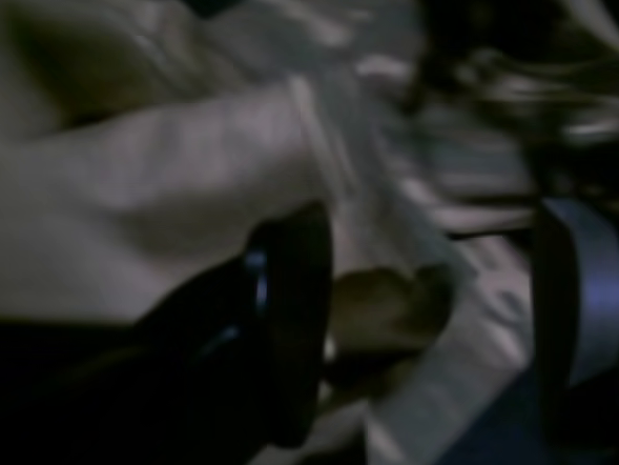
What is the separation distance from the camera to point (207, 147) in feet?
0.589

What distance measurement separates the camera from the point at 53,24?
0.654 ft

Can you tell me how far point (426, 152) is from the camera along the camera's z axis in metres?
0.208

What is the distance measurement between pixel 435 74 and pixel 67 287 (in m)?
0.145

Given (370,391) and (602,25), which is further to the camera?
(602,25)

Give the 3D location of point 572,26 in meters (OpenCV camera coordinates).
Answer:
(0.121, -0.096, 0.253)

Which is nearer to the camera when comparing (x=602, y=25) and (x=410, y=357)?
(x=410, y=357)

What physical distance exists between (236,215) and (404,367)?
7.2 centimetres

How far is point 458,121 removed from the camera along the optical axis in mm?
214

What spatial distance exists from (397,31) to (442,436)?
0.489 ft

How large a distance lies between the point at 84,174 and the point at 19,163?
18 mm

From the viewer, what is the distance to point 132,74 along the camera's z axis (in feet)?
0.657

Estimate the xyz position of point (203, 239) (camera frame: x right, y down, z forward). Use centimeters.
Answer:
(-3.0, 0.3, 18.3)

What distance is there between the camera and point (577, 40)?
25.1cm

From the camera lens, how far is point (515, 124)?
0.212m

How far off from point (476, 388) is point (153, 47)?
151 mm

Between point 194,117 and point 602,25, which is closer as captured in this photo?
point 194,117

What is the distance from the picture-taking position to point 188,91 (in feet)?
0.660

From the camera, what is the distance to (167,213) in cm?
18.1

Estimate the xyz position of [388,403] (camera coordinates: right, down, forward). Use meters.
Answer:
(0.026, 0.056, 0.183)

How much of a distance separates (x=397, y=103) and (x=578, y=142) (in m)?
0.071
